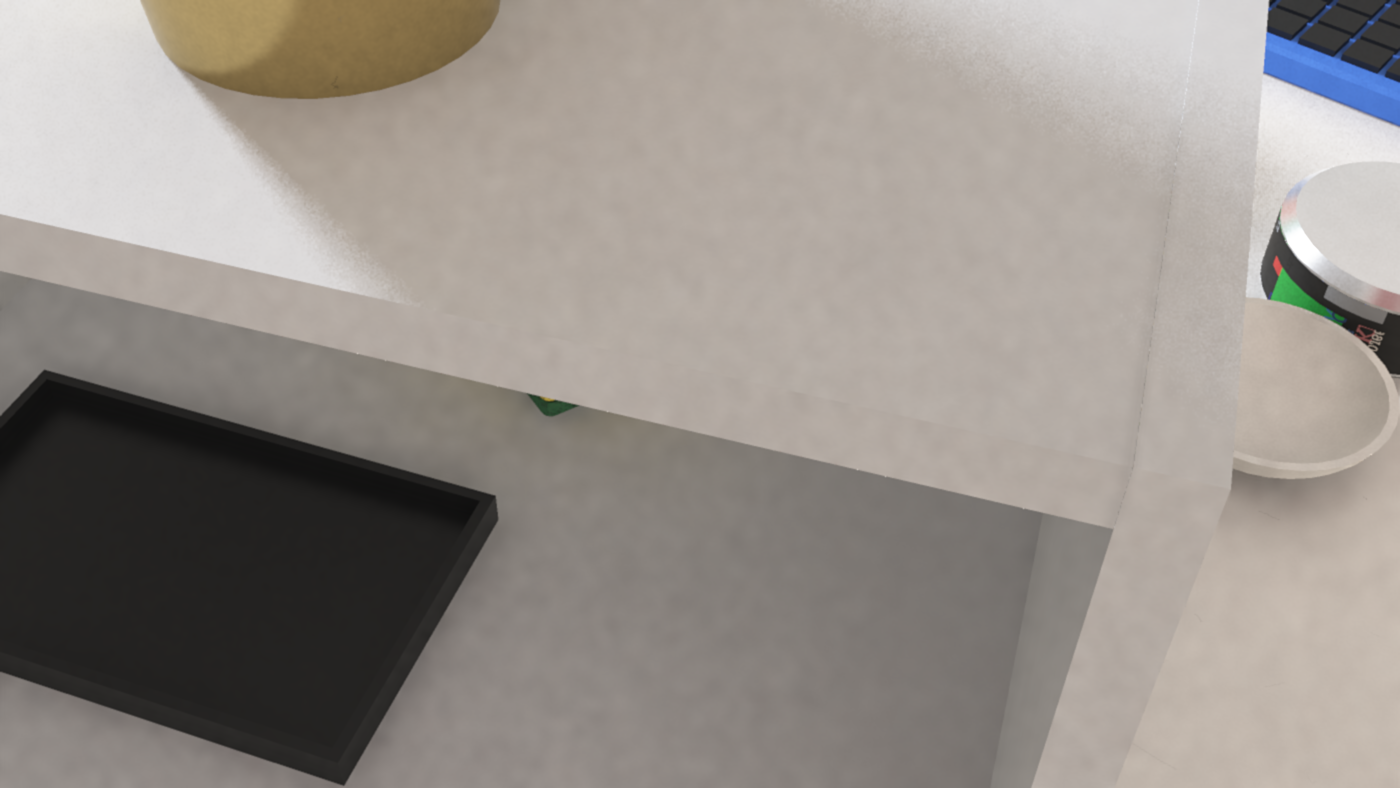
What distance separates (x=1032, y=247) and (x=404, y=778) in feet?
0.80

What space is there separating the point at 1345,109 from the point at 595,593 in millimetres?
401

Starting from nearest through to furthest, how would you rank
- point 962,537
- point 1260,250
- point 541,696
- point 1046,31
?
point 1046,31, point 541,696, point 962,537, point 1260,250

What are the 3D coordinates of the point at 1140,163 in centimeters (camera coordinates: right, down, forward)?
(6.8, -3.5, 23.7)

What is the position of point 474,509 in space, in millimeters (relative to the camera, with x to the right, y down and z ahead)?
(-66, 34, 452)

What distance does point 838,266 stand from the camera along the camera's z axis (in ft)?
0.72

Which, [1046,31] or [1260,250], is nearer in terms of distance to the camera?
[1046,31]

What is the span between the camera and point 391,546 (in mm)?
446

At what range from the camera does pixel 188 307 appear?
225mm

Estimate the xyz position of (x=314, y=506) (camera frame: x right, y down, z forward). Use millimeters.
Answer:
(-114, 33, 456)

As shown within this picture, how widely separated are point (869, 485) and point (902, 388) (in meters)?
0.27

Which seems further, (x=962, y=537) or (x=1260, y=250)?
(x=1260, y=250)

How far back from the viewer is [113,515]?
1.483ft

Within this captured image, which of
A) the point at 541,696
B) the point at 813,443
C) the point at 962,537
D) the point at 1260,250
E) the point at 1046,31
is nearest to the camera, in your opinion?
the point at 813,443

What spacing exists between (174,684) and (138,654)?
15 millimetres

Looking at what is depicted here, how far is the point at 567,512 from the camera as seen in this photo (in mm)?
460

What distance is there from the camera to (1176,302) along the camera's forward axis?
8.39 inches

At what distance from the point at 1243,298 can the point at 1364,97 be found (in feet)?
1.56

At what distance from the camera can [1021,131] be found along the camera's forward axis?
24.2cm

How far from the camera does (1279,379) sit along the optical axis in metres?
0.52

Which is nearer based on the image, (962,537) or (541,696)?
(541,696)

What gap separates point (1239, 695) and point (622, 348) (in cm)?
29.3

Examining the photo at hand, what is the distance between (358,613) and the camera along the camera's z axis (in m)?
0.43
